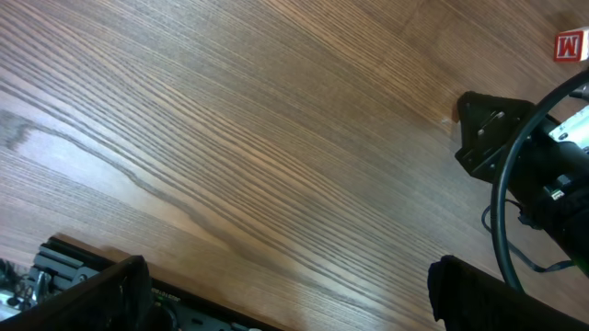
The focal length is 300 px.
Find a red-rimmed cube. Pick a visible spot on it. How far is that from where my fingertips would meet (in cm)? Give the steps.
Where the fingertips would meet: pixel (291, 272), depth ~ 9.5 cm
Red-rimmed cube: pixel (571, 50), depth ~ 31.5 cm
Forward = object depth - fingertip depth = 31.5 - 9.5 = 22.0 cm
Right of the fingertips ~ 29.6 cm
Down from the fingertips ~ -15.8 cm
Distance = sqrt(forward**2 + right**2 + down**2) = sqrt(22.0**2 + 29.6**2 + (-15.8)**2) = 40.1 cm
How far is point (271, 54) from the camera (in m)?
0.311
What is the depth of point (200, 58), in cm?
30.7
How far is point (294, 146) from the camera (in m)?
0.343
